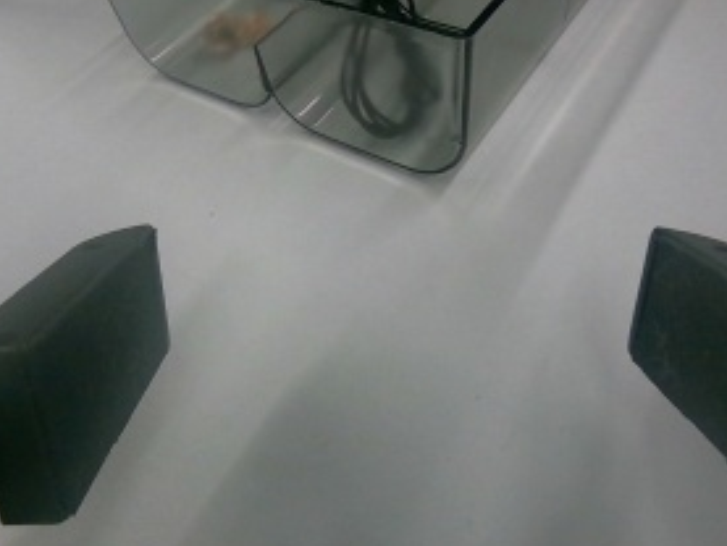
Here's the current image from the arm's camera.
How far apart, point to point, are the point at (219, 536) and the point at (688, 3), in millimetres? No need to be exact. 202
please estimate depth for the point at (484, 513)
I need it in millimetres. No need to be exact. 102
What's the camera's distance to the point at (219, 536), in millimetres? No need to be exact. 104
